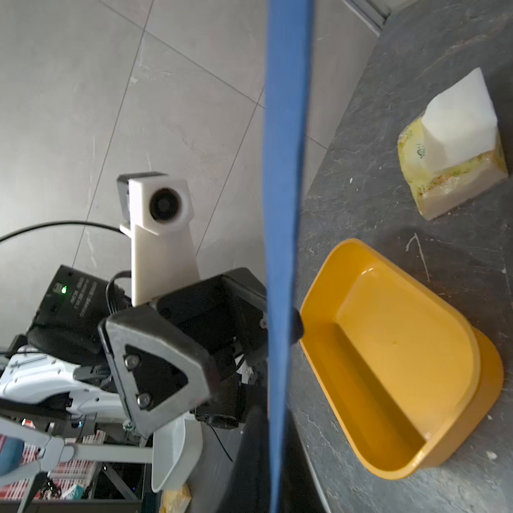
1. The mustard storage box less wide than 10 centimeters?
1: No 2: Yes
1
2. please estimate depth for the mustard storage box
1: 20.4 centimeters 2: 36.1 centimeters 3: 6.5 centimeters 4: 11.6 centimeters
2
